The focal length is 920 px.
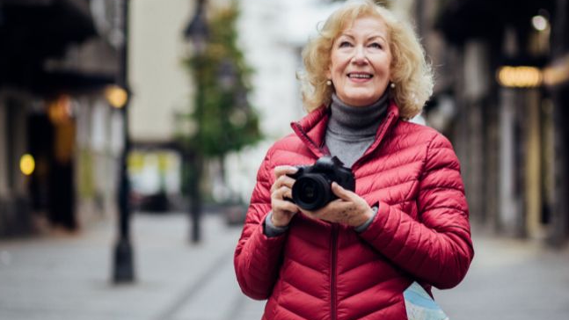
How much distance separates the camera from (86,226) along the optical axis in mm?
30851

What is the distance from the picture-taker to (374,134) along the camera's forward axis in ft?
9.13

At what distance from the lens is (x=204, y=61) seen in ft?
101

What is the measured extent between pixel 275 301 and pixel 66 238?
21.7 m

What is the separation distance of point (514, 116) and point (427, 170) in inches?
799

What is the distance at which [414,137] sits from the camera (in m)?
2.72

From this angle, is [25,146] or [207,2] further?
[207,2]

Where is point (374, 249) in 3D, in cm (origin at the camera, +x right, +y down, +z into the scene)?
(25, 25, 260)

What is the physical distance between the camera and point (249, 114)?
41865mm

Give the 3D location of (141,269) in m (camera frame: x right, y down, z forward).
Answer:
(-2.35, 1.79, 15.06)

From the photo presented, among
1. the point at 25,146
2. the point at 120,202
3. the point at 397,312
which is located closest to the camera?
the point at 397,312

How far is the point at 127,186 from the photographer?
13.3 meters

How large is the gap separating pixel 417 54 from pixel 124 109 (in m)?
11.2

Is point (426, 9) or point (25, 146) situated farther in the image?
point (426, 9)

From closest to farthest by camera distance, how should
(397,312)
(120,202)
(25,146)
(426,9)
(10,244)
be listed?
(397,312) < (120,202) < (10,244) < (25,146) < (426,9)

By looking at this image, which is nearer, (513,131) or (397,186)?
(397,186)

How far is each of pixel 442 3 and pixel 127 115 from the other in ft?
49.3

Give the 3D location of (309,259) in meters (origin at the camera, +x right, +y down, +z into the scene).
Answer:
(0.07, 0.29, 2.65)

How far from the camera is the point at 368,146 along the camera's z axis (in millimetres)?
2763

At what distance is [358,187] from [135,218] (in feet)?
129

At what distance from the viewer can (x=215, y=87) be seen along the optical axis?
43230 millimetres

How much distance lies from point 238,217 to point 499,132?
10.7m

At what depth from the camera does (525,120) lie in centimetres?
2159
